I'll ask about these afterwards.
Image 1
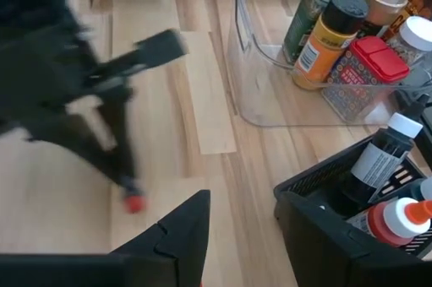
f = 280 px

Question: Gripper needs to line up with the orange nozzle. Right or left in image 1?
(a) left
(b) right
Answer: b

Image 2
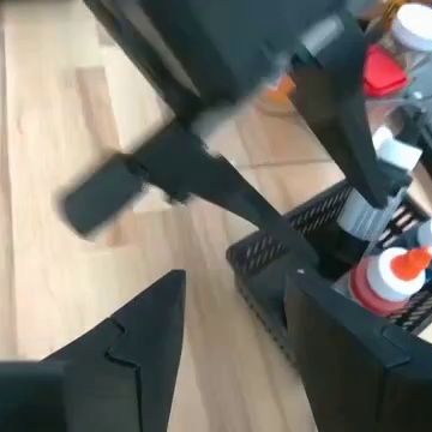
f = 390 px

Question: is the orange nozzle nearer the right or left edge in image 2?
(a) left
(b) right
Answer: b

